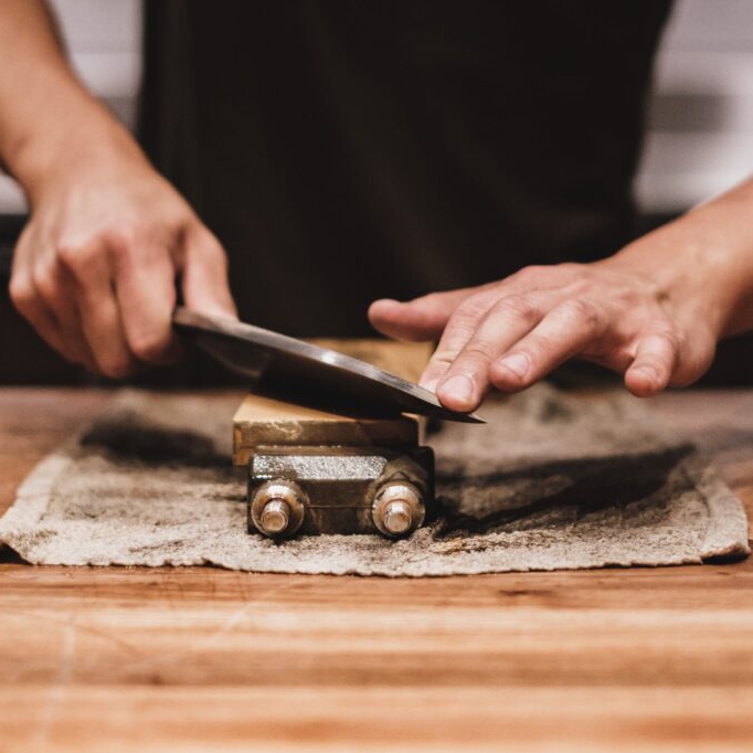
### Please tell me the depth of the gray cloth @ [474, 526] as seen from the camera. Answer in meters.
0.616 m.

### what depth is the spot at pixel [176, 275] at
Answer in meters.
0.716 m.

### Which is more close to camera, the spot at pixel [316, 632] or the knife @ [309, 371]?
The spot at pixel [316, 632].

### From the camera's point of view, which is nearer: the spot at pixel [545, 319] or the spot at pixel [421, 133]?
The spot at pixel [545, 319].

